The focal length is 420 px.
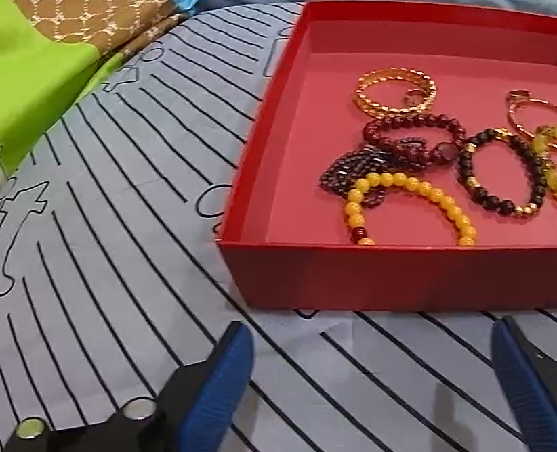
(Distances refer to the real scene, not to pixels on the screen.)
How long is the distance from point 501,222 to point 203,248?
154 mm

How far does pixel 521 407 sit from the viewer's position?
0.077 metres

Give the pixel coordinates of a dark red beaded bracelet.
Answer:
(414, 142)

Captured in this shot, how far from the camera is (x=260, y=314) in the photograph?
0.607 feet

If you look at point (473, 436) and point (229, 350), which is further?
point (473, 436)

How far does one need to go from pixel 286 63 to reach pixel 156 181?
109 millimetres

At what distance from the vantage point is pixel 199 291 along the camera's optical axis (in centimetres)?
19.8

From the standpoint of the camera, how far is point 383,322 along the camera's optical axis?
0.172 meters

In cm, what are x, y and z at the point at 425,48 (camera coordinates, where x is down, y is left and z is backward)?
(-14.7, -11.5, -30.4)

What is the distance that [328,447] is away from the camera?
0.469 feet

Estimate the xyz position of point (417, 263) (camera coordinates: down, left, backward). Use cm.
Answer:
(1.4, -4.9, -14.2)

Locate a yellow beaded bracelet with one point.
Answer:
[414, 206]

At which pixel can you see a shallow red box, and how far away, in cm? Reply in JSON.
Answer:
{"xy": [476, 278], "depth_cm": 14.4}

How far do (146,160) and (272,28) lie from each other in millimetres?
209

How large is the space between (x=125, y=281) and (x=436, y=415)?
0.161 metres

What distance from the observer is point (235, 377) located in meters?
0.100

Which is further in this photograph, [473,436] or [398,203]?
[398,203]

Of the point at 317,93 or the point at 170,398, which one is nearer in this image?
the point at 170,398

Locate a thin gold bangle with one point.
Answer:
(531, 107)

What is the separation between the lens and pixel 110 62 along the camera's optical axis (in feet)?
1.240

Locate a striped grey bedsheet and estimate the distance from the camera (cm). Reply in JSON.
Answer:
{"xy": [341, 450], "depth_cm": 14.1}

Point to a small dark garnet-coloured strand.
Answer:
(352, 173)

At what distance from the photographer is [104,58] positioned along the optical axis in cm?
37.1
